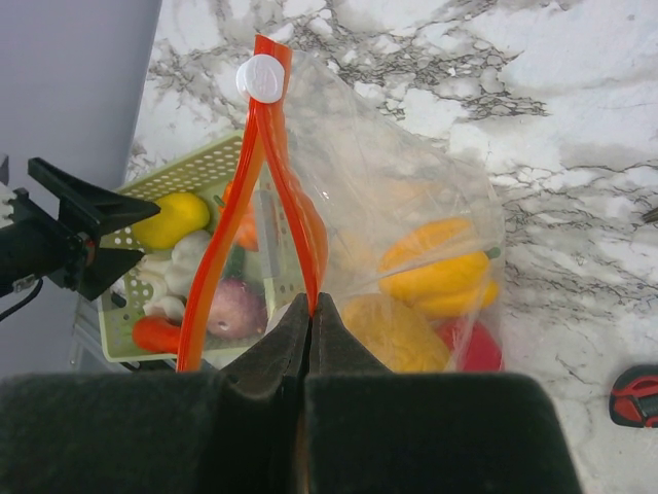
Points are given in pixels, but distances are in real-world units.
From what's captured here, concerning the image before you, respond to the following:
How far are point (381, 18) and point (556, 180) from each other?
23.0cm

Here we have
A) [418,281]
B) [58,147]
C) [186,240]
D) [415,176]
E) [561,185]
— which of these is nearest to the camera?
[418,281]

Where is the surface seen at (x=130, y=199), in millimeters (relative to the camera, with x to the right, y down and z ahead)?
(-215, -53, 427)

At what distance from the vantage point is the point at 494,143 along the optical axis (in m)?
0.339

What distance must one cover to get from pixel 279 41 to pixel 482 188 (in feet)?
0.959

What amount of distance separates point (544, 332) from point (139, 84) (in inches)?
26.28

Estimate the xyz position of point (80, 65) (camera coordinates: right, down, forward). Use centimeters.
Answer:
(-36.1, -26.4, 57.3)

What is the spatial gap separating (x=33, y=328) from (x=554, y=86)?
790mm

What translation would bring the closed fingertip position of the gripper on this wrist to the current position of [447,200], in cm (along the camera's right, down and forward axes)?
(10.7, -6.2, 20.3)

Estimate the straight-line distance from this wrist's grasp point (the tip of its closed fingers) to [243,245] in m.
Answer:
0.312

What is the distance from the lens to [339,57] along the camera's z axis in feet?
1.378

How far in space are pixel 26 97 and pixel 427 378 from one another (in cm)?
69.0

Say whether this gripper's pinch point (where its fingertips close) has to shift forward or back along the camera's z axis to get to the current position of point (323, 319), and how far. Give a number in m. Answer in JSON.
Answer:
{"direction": "back", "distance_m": 0.037}

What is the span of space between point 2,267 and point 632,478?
0.525 meters

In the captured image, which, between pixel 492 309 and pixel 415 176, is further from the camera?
pixel 415 176

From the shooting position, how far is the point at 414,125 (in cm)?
37.7

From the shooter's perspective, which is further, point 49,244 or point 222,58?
point 222,58

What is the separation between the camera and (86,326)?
68.3 cm

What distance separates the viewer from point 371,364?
0.082 m

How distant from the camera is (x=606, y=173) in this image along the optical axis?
298mm

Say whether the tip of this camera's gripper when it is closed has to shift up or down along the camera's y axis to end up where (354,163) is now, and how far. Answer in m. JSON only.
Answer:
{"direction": "up", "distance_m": 0.103}

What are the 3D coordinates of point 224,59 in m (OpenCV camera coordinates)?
(-0.136, -0.241, 0.509)

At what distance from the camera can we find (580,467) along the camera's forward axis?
30.6 centimetres

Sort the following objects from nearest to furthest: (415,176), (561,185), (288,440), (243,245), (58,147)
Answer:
(288,440) → (561,185) → (415,176) → (243,245) → (58,147)

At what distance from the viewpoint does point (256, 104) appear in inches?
5.10

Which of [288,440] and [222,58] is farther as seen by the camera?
[222,58]

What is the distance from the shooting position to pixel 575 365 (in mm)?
308
